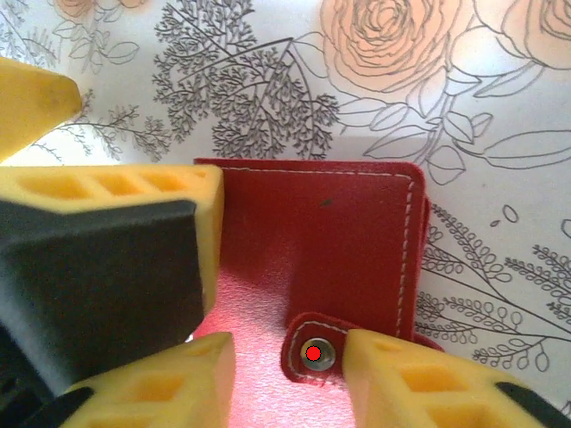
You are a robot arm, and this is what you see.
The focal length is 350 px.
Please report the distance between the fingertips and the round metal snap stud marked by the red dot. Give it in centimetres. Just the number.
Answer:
1.0
